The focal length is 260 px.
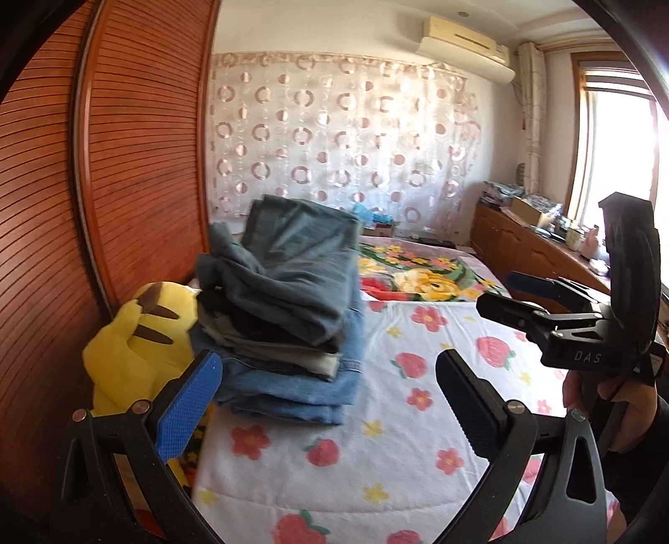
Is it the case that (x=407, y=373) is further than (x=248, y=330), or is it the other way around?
(x=407, y=373)

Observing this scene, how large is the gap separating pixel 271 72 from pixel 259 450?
2151mm

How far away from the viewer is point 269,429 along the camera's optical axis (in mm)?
220

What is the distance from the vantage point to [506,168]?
5.595 ft

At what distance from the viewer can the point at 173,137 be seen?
2.267 ft

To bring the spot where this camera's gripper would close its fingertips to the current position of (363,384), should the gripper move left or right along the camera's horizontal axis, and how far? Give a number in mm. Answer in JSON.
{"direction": "right", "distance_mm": 40}

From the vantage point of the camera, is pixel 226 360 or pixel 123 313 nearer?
pixel 226 360

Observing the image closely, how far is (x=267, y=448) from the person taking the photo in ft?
0.66

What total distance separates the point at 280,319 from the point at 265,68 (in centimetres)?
208.0

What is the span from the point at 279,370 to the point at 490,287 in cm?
118.5

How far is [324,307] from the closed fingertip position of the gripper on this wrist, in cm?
6.7

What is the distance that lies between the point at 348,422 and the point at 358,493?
3.01 inches

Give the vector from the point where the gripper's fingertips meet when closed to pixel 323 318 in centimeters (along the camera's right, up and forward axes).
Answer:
(-0.3, 0.8, 6.5)

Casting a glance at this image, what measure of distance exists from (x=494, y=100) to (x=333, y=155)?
59.27 inches

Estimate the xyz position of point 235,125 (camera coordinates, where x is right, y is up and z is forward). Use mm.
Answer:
(-711, 1208, 1642)

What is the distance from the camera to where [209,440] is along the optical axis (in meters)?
0.20

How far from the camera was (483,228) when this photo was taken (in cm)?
184.5

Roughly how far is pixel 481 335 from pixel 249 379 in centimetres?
34.7

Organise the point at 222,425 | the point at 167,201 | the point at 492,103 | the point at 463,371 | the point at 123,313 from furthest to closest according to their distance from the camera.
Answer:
the point at 492,103 > the point at 167,201 > the point at 123,313 > the point at 222,425 > the point at 463,371

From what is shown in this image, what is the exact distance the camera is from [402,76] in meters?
1.43

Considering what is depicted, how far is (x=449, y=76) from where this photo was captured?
1.38m

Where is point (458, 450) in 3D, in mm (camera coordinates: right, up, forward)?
(133, -170, 198)

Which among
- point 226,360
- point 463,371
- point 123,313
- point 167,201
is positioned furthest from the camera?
point 167,201

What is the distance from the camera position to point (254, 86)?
4.871ft

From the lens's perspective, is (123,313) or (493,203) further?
(493,203)

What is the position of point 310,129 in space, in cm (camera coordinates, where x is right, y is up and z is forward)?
(-12.8, 112.8, 167.9)

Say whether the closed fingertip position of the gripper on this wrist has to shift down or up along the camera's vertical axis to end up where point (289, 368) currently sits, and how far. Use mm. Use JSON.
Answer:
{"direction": "down", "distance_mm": 35}
